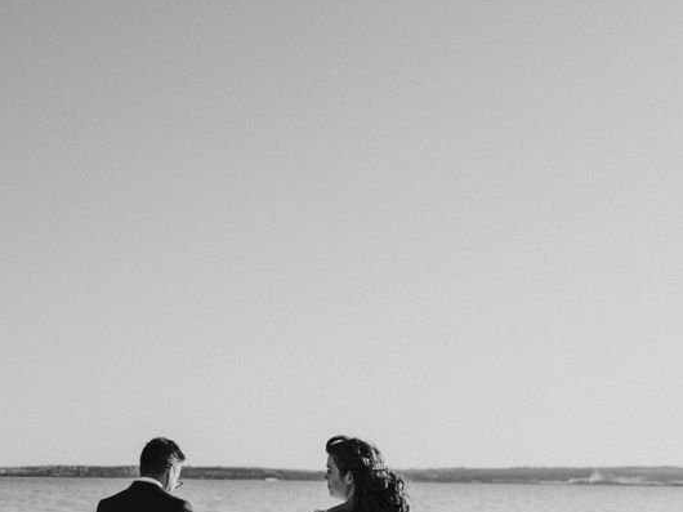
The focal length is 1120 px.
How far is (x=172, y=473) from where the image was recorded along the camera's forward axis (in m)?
5.89

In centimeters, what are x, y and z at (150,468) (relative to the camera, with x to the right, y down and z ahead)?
(-99, 111, 584)

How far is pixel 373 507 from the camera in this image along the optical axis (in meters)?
4.75

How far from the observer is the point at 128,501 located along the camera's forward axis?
18.8ft

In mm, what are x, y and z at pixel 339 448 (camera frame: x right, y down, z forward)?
(-8, 820, 4791)

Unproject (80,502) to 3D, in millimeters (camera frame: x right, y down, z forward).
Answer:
(-13616, 12855, 58676)

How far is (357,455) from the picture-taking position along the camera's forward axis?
15.6ft

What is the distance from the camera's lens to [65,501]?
60.2m

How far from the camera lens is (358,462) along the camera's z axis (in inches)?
187

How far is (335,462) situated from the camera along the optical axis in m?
4.80

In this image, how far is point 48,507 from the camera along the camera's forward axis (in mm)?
50325

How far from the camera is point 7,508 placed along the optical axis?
47.9 metres
